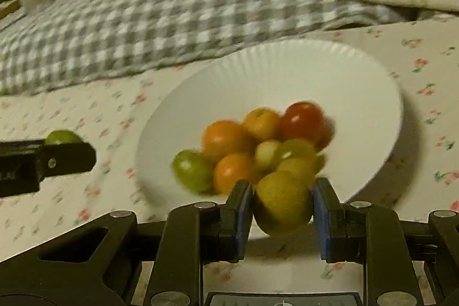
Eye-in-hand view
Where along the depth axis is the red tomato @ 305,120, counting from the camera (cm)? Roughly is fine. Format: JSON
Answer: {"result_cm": 29}
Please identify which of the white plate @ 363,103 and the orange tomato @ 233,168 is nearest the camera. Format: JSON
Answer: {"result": "orange tomato"}
